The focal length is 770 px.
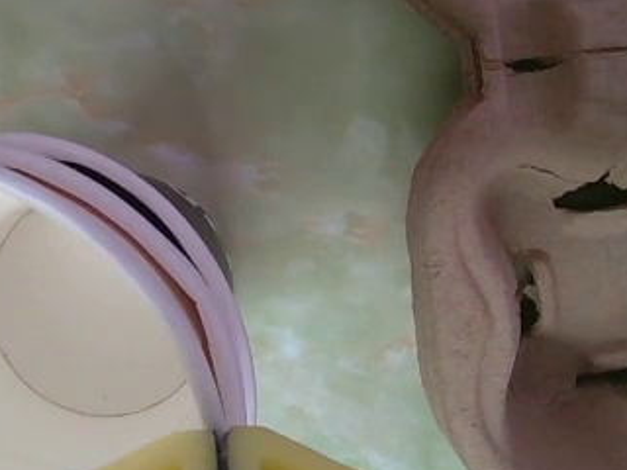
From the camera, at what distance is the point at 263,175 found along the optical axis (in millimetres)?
234

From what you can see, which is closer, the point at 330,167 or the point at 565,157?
the point at 565,157

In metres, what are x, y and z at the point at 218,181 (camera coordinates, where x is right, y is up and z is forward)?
(-0.030, 0.017, 0.234)

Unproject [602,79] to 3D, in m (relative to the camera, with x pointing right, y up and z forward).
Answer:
(0.062, 0.034, 0.171)

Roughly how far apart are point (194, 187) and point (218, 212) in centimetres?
1.1

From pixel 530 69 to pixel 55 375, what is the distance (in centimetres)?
13.2

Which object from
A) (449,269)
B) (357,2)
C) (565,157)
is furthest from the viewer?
(357,2)

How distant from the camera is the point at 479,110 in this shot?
0.17 m

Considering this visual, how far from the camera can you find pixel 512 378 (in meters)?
0.21

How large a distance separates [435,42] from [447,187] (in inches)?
2.95

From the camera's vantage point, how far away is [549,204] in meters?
0.21

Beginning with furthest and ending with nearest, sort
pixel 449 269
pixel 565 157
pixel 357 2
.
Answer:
pixel 357 2 → pixel 565 157 → pixel 449 269

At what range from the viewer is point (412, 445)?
0.808 ft

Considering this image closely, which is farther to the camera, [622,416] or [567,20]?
[622,416]

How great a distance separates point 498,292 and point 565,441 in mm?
46

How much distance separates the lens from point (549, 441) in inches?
7.59

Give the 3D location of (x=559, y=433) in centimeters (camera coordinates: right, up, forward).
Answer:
(5.8, -4.7, 19.8)

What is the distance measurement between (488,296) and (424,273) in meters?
0.01

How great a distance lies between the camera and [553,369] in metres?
0.21

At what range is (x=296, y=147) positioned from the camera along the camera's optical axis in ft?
0.77

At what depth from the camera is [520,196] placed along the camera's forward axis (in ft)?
0.69

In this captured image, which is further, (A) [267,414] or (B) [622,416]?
(A) [267,414]

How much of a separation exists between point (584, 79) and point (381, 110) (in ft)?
0.24
